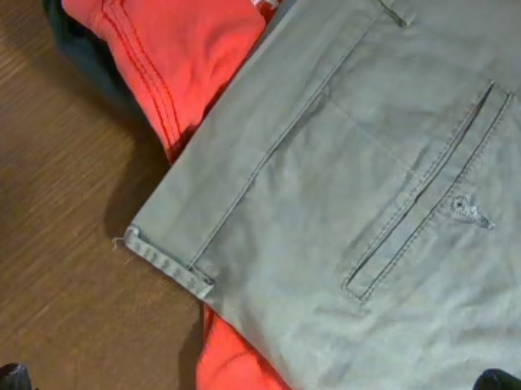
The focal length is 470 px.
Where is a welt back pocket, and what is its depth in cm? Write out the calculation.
Position in the image: (396, 234)
Edge pixels: (352, 296), (502, 89)
Span in pixels = √((502 − 352)² + (296 − 89)²) = 256 px
Real span ≈ 13.6 cm
Distance from the camera = focal length × real span ÷ span in pixels = 470 × 13.6 ÷ 256 = 25.0 cm
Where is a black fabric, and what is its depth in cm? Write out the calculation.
Position in the image: (85, 49)
Edge pixels: (65, 55), (98, 39)
Span in pixels = √((98 − 65)² + (55 − 39)²) = 37 px
Real span ≈ 1.8 cm
Distance from the camera = focal length × real span ÷ span in pixels = 470 × 1.8 ÷ 37 = 22.9 cm
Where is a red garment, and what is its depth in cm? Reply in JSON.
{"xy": [171, 13], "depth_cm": 21.2}
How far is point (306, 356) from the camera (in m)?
0.229
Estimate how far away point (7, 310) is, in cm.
24.1
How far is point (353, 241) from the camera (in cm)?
23.4
